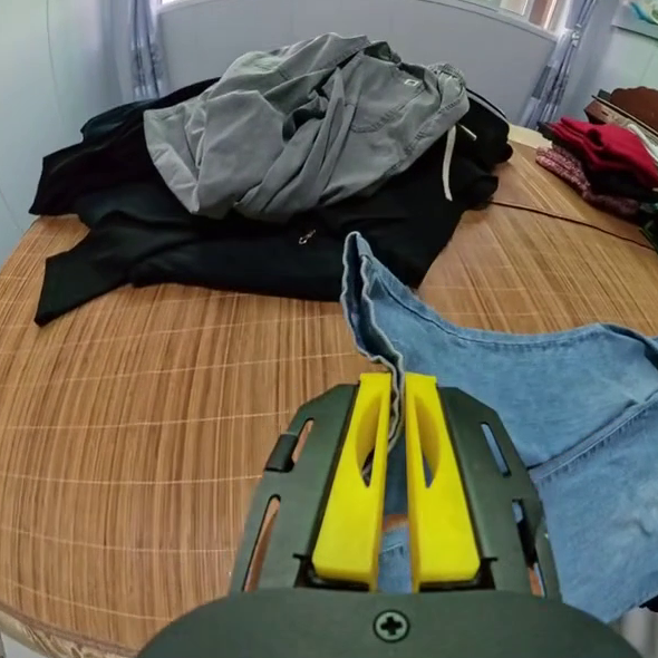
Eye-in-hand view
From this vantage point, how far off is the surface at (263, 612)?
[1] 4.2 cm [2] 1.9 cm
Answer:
1
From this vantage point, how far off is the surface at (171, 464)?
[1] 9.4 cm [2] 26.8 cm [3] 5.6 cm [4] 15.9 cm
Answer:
2
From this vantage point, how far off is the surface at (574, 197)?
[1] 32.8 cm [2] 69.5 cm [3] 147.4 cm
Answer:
2
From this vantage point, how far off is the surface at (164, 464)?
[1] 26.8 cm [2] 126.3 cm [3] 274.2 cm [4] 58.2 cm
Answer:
1
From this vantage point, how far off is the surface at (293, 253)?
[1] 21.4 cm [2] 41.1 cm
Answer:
2
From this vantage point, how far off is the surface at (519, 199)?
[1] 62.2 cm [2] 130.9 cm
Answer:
1
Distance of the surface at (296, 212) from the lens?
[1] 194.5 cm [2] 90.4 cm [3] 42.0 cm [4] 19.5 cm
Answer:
3
